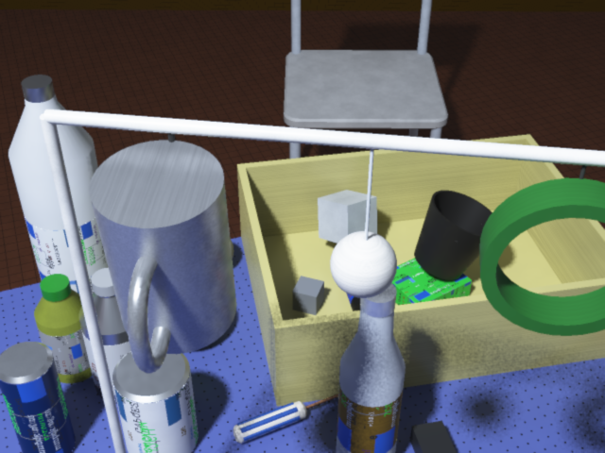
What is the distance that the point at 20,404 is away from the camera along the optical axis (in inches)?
29.73

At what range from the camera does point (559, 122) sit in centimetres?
302.2

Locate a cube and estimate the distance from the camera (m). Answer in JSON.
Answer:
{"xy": [345, 214], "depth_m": 1.015}

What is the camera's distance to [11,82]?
3251mm

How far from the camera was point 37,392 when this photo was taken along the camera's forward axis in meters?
0.751

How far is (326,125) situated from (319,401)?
1.352 metres

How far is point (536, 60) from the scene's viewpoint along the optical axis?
341.8cm

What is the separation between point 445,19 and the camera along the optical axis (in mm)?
3748

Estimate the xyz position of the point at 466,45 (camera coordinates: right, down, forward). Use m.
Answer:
(0.715, -0.790, 3.529)

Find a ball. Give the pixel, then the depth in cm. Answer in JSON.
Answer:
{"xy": [363, 264], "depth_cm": 46.2}

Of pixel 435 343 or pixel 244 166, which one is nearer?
pixel 435 343

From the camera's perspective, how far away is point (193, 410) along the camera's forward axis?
0.808 metres

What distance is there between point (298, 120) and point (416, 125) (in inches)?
12.34

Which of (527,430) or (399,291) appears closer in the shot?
(527,430)

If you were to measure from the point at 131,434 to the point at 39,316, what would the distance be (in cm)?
17.0

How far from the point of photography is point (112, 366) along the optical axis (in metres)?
0.846

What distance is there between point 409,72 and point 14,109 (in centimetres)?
158.6

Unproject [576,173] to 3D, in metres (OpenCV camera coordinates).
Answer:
(0.932, -0.182, 2.756)

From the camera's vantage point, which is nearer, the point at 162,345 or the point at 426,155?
the point at 162,345
